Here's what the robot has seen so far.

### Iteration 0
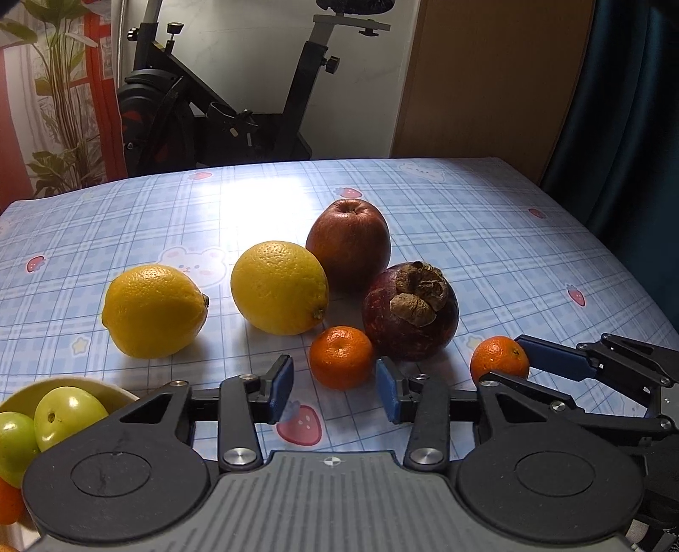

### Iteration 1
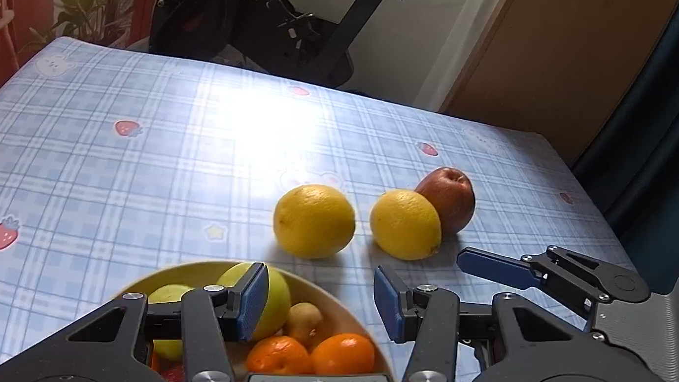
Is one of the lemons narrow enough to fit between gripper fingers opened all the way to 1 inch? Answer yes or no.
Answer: No
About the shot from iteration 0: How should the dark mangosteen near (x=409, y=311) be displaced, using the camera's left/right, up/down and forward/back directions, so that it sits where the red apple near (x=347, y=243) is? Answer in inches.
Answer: left: 1.1 / up: 1.5 / forward: 1.4
